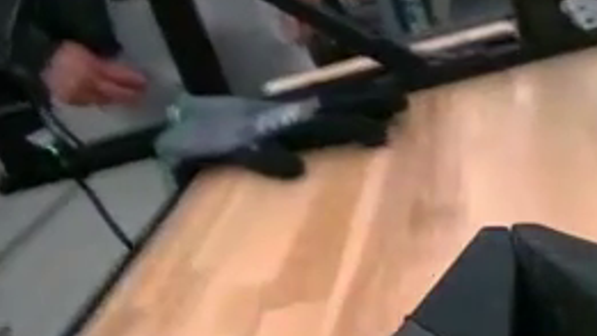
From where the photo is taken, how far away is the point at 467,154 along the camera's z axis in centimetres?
58.3

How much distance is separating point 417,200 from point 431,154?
7.6 centimetres

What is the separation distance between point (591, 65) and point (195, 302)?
414mm

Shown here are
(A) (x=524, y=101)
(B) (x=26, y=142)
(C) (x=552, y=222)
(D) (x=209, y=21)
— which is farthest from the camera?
(B) (x=26, y=142)

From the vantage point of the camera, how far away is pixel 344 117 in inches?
26.84

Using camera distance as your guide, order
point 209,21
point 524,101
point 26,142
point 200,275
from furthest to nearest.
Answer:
1. point 26,142
2. point 209,21
3. point 524,101
4. point 200,275

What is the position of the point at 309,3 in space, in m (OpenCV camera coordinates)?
(0.014, -0.166, 0.748)

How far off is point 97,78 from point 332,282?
0.523 m

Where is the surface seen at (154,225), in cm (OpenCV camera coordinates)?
(-12.1, 4.9, 68.6)

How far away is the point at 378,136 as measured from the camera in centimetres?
66.0

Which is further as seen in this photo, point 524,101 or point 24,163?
point 24,163

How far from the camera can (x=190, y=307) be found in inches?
20.55

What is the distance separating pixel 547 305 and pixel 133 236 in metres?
0.650

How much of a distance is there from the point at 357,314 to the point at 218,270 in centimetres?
14.7

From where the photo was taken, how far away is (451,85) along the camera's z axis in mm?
744

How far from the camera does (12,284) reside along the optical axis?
9.528 ft

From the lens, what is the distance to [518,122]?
604 mm

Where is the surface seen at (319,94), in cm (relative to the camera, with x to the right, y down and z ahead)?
(2.3, -7.3, 74.3)

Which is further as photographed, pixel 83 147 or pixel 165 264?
pixel 83 147

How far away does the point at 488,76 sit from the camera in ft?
2.388

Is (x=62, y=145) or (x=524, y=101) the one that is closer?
(x=524, y=101)

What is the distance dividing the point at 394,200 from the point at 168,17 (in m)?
0.347

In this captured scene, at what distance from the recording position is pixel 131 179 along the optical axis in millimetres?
848
